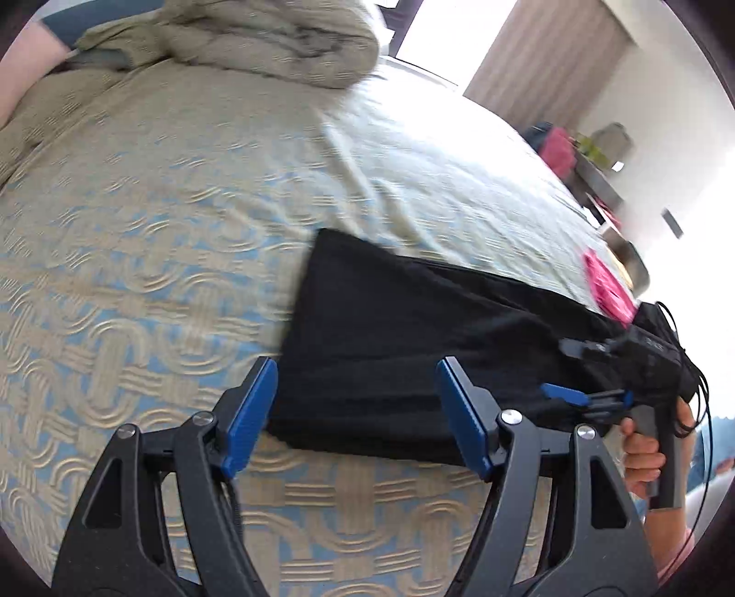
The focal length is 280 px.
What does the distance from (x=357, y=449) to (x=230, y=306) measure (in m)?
0.139

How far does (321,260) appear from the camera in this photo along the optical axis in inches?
9.72

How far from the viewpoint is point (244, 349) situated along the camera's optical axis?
0.189m

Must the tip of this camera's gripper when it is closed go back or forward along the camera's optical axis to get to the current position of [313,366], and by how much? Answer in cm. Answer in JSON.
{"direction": "forward", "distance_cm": 5.3}

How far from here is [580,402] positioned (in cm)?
20.2

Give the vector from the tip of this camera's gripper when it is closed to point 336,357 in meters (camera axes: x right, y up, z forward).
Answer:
(-0.013, -0.010, 0.062)

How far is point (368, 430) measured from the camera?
0.541 feet

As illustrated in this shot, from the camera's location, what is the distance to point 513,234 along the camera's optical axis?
0.418 meters

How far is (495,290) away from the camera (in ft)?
0.971

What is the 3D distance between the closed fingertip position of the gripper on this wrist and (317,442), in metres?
0.069

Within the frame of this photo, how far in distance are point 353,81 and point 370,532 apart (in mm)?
795

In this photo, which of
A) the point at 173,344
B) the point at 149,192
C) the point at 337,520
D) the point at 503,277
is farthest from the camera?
the point at 503,277

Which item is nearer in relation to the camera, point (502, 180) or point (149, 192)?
point (149, 192)

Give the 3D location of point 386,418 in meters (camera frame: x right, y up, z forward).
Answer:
(0.021, -0.083, 0.174)

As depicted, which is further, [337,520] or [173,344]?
[173,344]

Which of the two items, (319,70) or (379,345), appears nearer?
(379,345)

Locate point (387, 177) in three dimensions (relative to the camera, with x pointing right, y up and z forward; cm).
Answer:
(4.5, 16.4, 37.9)

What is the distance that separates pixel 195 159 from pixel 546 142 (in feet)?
7.665

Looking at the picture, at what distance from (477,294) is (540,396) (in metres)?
0.133

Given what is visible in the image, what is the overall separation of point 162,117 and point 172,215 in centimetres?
26.0

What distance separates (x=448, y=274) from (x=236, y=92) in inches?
20.52

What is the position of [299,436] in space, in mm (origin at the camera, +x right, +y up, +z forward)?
(-35, -89, 156)

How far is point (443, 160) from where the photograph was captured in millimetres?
489

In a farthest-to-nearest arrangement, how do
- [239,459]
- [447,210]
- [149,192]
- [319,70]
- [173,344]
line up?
[319,70] → [447,210] → [149,192] → [173,344] → [239,459]

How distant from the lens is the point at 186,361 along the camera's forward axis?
167 mm

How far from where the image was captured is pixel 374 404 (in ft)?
0.588

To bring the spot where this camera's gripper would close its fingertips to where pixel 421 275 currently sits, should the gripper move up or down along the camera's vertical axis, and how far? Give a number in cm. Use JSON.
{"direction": "up", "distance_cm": 5.1}
